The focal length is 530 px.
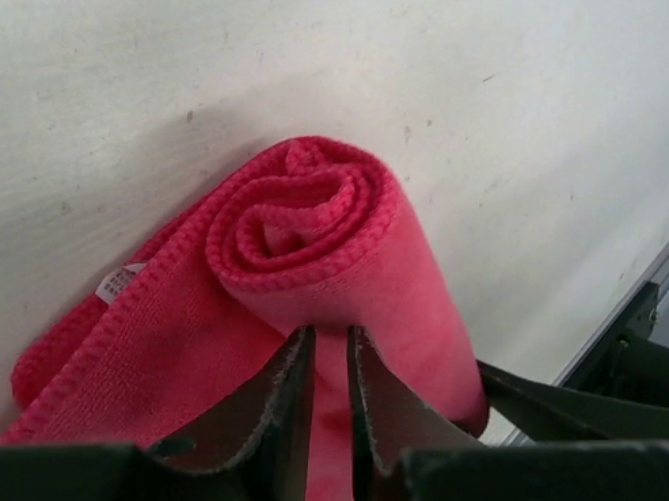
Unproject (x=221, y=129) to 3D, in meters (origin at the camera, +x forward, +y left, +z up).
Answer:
(0.170, 0.036, 0.039)

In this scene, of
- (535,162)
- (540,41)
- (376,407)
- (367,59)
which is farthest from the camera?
(535,162)

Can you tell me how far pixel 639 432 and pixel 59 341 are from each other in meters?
0.18

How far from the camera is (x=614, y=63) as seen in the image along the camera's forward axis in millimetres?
348

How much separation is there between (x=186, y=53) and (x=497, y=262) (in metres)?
0.22

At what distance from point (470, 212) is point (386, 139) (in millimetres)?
81

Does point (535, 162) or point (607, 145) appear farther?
point (607, 145)

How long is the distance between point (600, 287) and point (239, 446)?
17.66 inches

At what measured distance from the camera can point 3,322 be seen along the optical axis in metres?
0.14

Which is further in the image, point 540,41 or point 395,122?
point 540,41

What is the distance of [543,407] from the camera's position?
0.19 metres

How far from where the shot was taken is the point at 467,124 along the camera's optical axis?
0.26m

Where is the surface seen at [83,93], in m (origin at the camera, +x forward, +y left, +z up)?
(0.141, 0.066, 0.041)

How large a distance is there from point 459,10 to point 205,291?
0.17 metres

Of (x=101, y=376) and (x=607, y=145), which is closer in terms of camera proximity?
(x=101, y=376)

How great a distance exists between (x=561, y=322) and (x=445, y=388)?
261 mm

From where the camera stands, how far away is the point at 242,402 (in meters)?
0.09

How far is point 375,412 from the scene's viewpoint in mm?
86

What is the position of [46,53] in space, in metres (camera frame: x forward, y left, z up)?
(0.133, 0.071, 0.049)

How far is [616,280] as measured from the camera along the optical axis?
471 mm

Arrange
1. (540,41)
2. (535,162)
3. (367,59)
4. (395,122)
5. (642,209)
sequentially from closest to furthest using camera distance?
1. (367,59)
2. (395,122)
3. (540,41)
4. (535,162)
5. (642,209)

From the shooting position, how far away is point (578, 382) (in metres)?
0.44

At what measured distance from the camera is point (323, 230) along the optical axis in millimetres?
137
